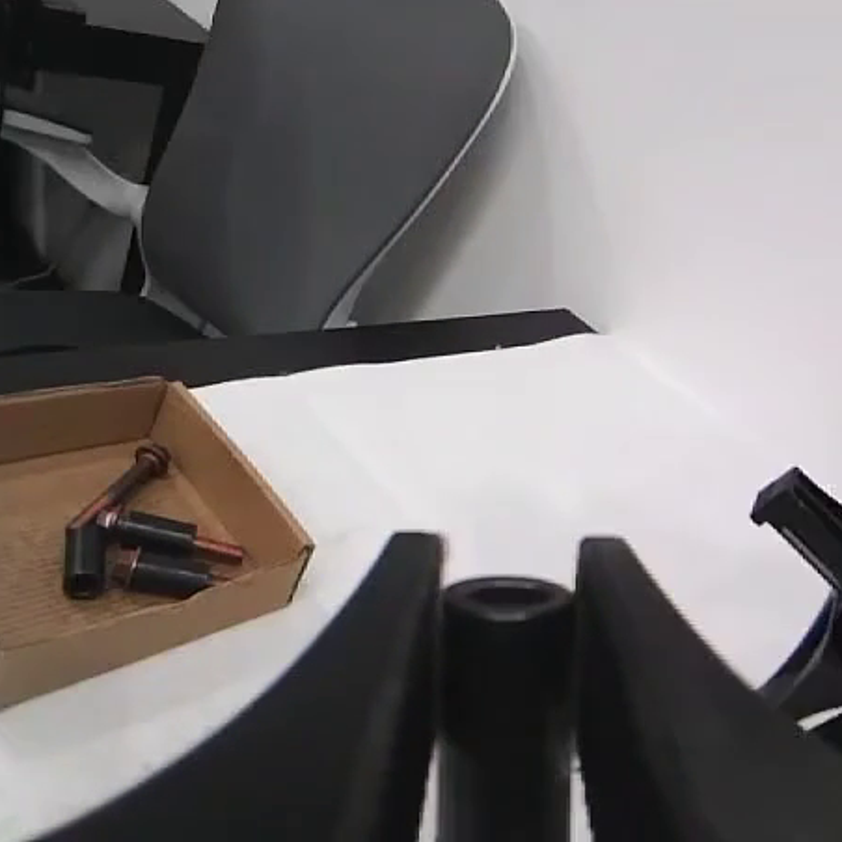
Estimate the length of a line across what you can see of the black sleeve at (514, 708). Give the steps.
Real span ≈ 1.5 cm
Opposite edges: (440, 708), (574, 708)
Span in the image = 574 − 440 = 134 px
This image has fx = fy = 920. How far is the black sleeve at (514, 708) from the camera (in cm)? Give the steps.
Depth = focal length × real span ÷ span in the image = 920 × 1.5 ÷ 134 = 10.3 cm
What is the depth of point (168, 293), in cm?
126.9
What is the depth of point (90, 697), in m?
0.397
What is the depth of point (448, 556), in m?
0.554
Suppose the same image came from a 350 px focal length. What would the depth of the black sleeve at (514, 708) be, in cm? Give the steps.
Depth = focal length × real span ÷ span in the image = 350 × 1.5 ÷ 134 = 3.9 cm
